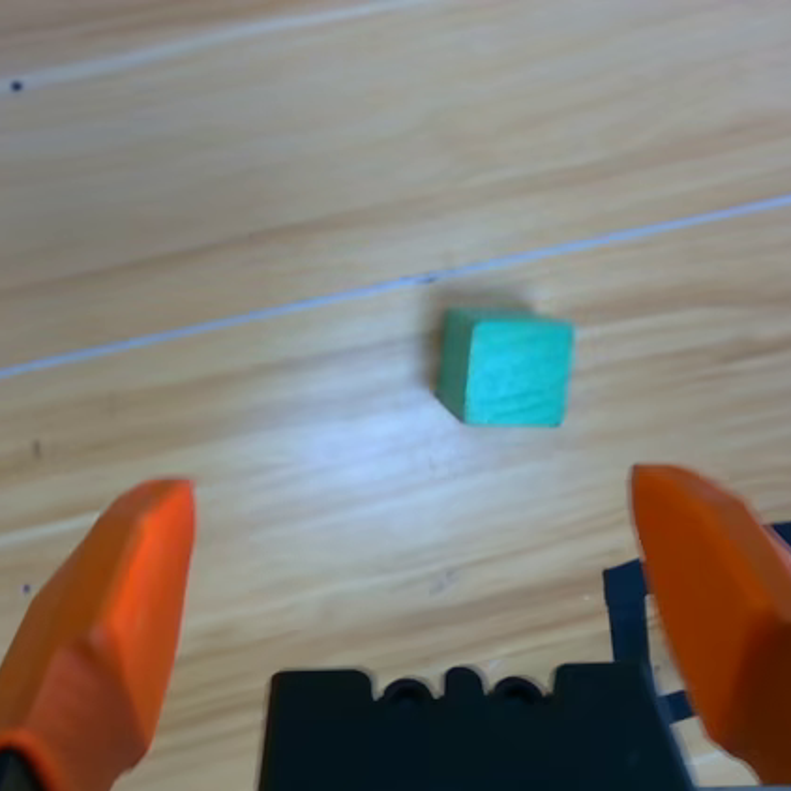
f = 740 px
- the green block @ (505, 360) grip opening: 5.0 centimetres
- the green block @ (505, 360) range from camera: 27.4 centimetres
